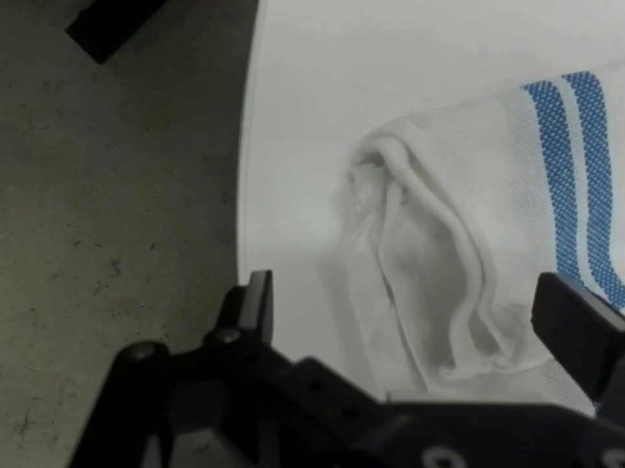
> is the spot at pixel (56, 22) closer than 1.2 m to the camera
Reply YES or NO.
YES
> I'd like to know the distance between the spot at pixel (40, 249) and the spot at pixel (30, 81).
297 mm
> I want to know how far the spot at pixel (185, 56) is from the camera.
864 mm
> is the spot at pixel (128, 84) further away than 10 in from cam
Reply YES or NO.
YES
